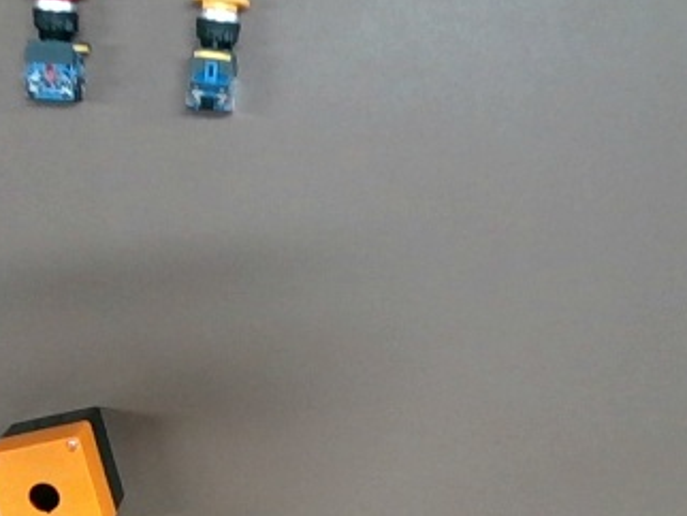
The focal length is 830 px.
Question: Compute the depth of the spot at [472, 88] in camera coordinates. In cm, please. Leave out the unit.
Answer: 59.1

Question: depth from camera for the spot at [446, 305]
In cm, please. Leave out the unit.
Answer: 61.7

Question: what depth is the spot at [124, 395] at
In cm, please. Leave out the unit.
Answer: 61.4

Question: Estimate how far from the lens the spot at [161, 18] is. In cm, please. Leave out the unit.
Answer: 56.9

Question: The spot at [602, 92] is how far from the camera? In cm, please. Leave out the unit.
Answer: 59.7

Question: Let me check the distance from the spot at [472, 88] to the spot at [602, 92]. In cm, please. Leave out the unit.
Answer: 9.2

Question: Report the depth value at the spot at [137, 233]. In cm, please. Leave out the unit.
Answer: 59.4

